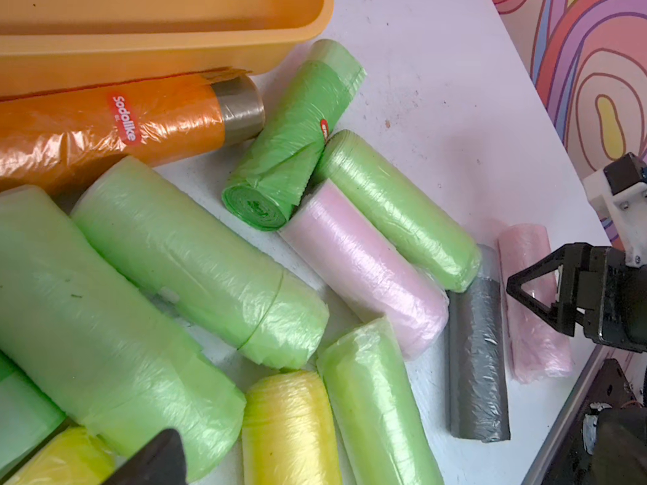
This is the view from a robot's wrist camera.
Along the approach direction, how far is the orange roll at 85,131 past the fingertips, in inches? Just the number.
5.3
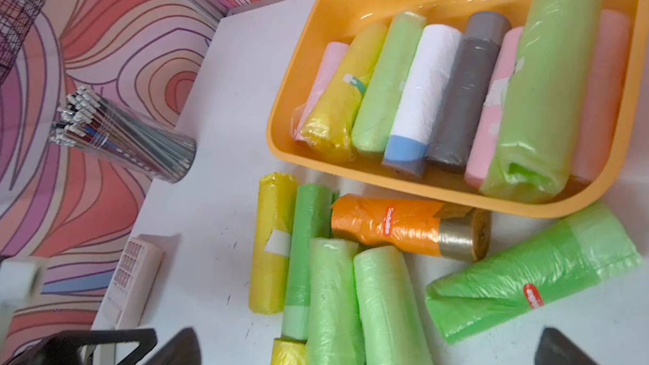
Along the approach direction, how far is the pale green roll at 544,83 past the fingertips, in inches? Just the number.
7.0
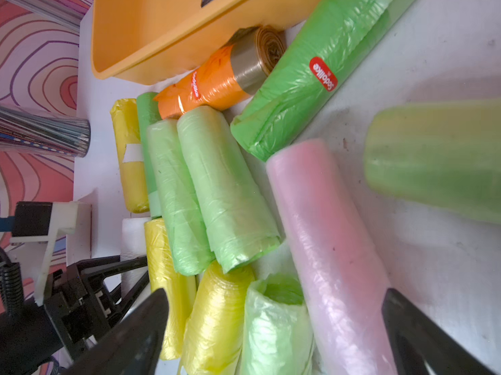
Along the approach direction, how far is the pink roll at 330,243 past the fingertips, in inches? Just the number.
1.4
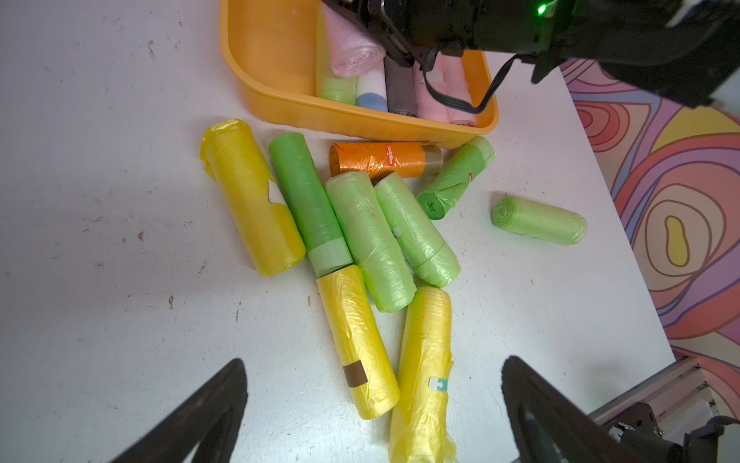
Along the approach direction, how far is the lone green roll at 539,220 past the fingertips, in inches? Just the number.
11.1
